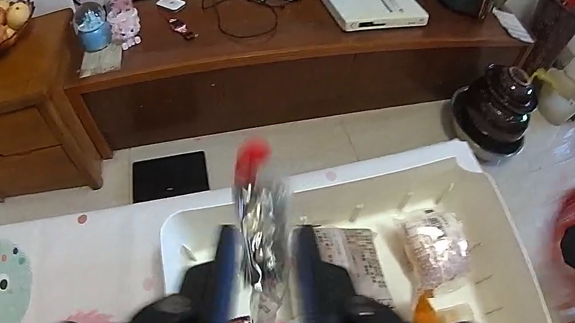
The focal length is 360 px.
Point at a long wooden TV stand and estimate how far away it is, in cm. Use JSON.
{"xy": [292, 61], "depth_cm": 100.2}
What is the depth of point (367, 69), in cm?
109.2
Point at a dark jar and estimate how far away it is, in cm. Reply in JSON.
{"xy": [495, 114], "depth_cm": 104.5}
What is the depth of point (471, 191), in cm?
31.6
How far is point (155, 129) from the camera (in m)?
1.137
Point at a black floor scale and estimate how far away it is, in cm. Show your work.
Pixel: (170, 175)
Opposite edges: (132, 183), (207, 170)
Size in pixels = √((207 - 132)² + (183 - 170)²) = 76 px
True size ≈ 25.4 cm
Distance from the camera = focal length × true size / size in pixels = 360 × 25.4 / 76 = 120.3 cm
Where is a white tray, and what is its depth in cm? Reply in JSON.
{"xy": [487, 220], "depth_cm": 29.6}
